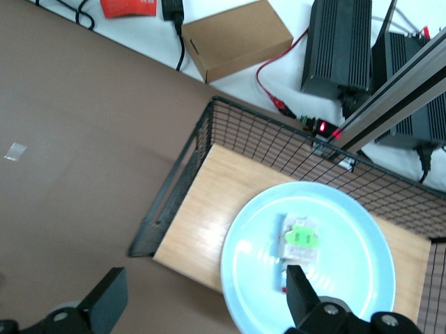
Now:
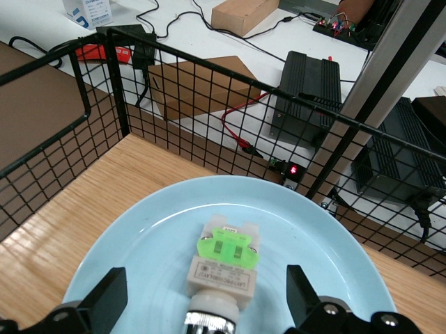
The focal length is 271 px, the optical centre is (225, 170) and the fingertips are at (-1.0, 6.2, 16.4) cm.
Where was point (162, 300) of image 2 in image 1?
[267, 260]
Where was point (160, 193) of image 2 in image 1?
[254, 199]
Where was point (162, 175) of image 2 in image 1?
[245, 177]
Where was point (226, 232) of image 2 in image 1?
[300, 226]
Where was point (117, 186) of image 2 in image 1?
[218, 190]
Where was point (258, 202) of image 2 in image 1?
[311, 194]
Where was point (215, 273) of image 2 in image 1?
[298, 252]
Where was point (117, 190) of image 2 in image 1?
[219, 193]
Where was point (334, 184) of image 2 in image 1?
[359, 150]
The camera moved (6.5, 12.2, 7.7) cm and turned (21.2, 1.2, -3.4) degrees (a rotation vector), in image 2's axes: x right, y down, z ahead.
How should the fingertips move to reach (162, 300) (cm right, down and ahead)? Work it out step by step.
In image 1: (267, 260)
Lens distortion: small
Without the rotation = (267, 260) rotated by (-21.2, -1.2, 3.4) degrees = (260, 396)
Shift in x = 260 - 162 = 98 px
Pixels from centre = 260 - 225 = 35 px
Depth = (focal length × move right - pixels from centre × move ahead) / shift = (271 × 6.5 - 35 × 7.7) / 98 = (1761.5 - 269.5) / 98 = 1492 / 98 = 15.2 cm
Right of the camera = (x - centre x) × depth / focal length = (162 - 225) × 15.2 / 271 = -3.5 cm
Down from the camera = (y - centre y) × depth / focal length = (300 - 170) × 15.2 / 271 = 7.3 cm
From the fingertips = (right, down, depth) - fingertips = (-3.5, 7.3, 15.2) - (-1.0, 6.2, 16.4) = (-2.5, 1.1, -1.2) cm
If I closed now, would that point be between the fingertips? maybe
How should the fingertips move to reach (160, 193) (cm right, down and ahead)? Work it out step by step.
In image 1: (254, 199)
Lens distortion: small
Without the rotation = (254, 199) rotated by (-21.2, -1.2, 3.4) degrees = (246, 311)
Shift in y = 311 - 193 = 118 px
Pixels from centre = 311 - 170 = 141 px
Depth = (focal length × move down - pixels from centre × move ahead) / shift = (271 × 12.2 - 141 × 7.7) / 118 = (3306.2 - 1085.7) / 118 = 2220.5 / 118 = 18.8 cm
Right of the camera = (x - centre x) × depth / focal length = (160 - 225) × 18.8 / 271 = -4.5 cm
Down from the camera = (y - centre y) × depth / focal length = (193 - 170) × 18.8 / 271 = 1.6 cm
From the fingertips = (right, down, depth) - fingertips = (-4.5, 1.6, 18.8) - (-1.0, 6.2, 16.4) = (-3.5, -4.6, 2.4) cm
If I closed now, would that point be between the fingertips? no
